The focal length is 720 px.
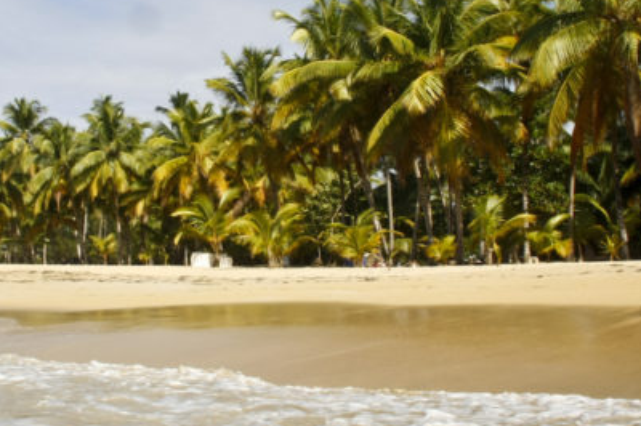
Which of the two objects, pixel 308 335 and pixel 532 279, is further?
pixel 532 279

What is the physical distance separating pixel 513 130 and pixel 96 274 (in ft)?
48.1

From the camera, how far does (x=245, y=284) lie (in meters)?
18.7

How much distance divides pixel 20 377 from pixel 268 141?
21.3 metres

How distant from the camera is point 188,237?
38.1 meters

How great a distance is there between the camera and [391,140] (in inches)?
817

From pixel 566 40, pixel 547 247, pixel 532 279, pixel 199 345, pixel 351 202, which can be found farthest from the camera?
pixel 351 202

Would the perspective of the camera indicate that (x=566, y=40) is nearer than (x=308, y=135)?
Yes

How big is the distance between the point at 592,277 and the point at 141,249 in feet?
105

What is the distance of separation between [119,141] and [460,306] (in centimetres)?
2811

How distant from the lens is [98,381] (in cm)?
626

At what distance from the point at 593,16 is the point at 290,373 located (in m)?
14.5

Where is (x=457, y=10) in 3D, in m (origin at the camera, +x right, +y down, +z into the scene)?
(3.95, -5.91, 20.87)

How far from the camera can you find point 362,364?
22.0 ft

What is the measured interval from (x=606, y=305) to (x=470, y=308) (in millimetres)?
1808

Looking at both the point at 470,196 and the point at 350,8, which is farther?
the point at 470,196

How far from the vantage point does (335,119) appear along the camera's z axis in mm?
22248

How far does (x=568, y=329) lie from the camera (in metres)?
8.23

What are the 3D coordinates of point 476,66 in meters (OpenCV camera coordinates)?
(4.30, -4.11, 20.20)

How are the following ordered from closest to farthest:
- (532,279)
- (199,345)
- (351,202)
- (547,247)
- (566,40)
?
(199,345), (532,279), (566,40), (547,247), (351,202)

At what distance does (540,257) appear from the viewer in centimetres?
2555

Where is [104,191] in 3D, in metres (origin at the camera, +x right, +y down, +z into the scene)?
(-11.61, -1.15, 37.68)

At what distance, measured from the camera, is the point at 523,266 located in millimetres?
15403
